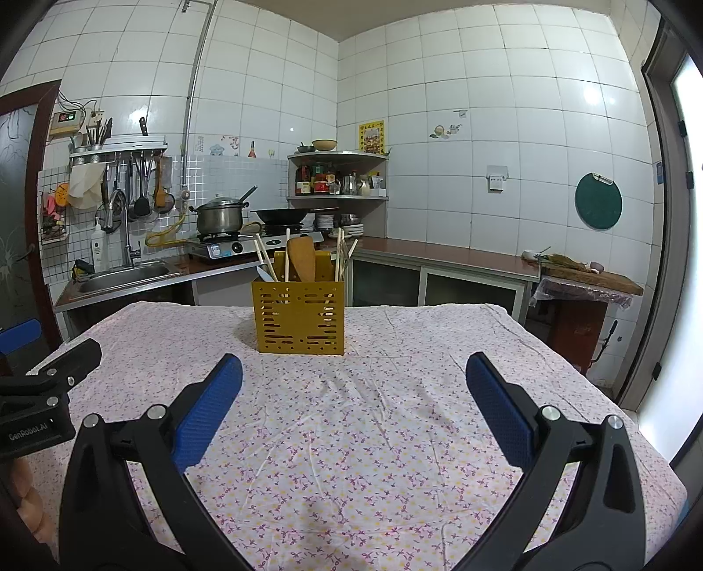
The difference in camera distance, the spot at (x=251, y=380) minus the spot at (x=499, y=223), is -1.1 metres.
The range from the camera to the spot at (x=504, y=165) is 1.4 metres.
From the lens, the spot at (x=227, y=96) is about 1.4 metres away.
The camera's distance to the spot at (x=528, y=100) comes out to 1.2 metres.
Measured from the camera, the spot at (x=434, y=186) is 1.7 metres away.
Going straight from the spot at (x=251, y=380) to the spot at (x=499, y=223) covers 1.7 metres.
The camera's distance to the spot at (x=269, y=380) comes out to 0.4 metres.
